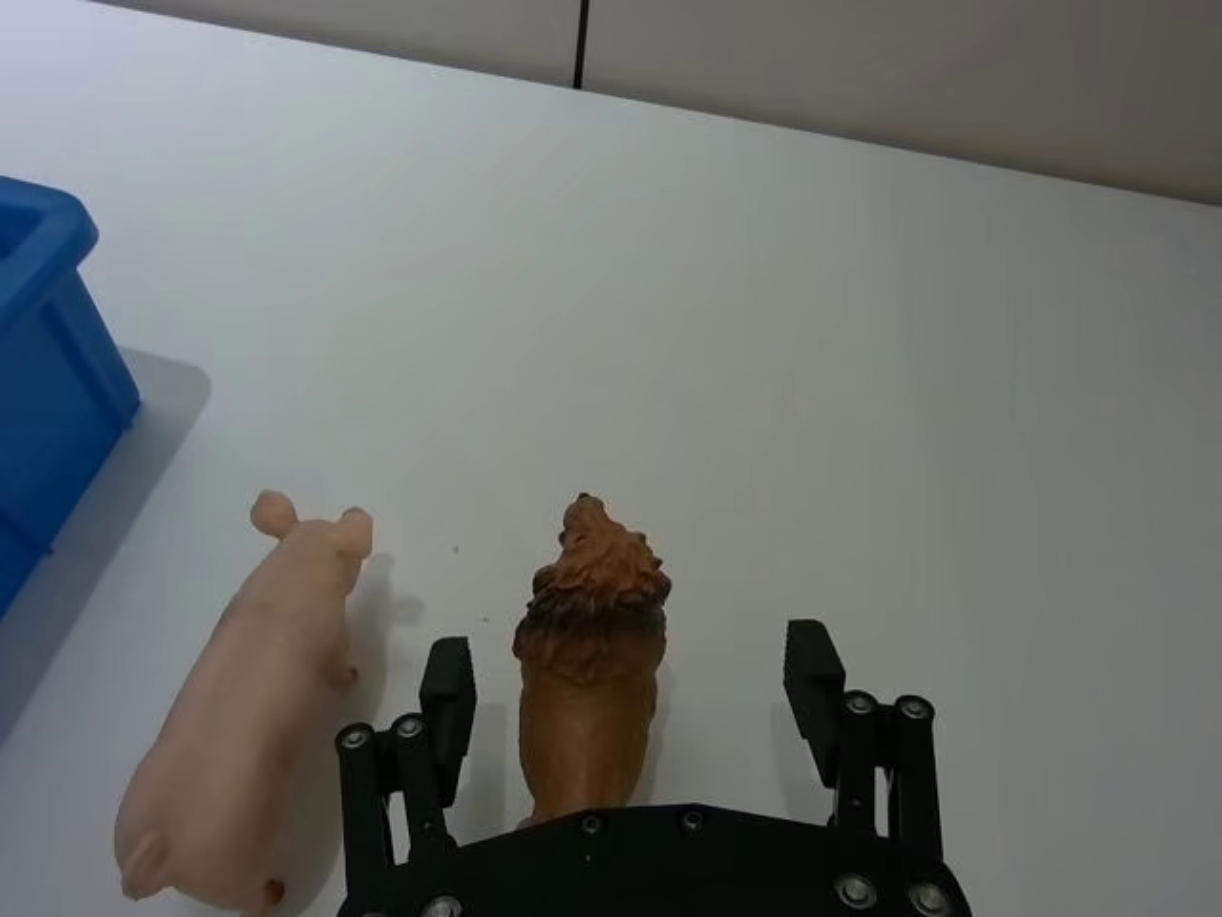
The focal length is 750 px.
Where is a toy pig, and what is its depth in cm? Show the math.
Position in the image: (249, 717)
Endpoints: (184, 682), (321, 729)
Span in pixels = √((321 - 184)² + (729 - 682)²) = 145 px
Actual span ≈ 3.0 cm
Distance = focal length × actual span / span in pixels = 750 × 3.0 / 145 = 15.5 cm
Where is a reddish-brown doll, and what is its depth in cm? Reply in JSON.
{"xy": [592, 669], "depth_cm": 16.0}
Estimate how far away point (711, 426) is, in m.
0.275
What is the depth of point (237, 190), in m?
0.325
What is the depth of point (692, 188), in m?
0.366
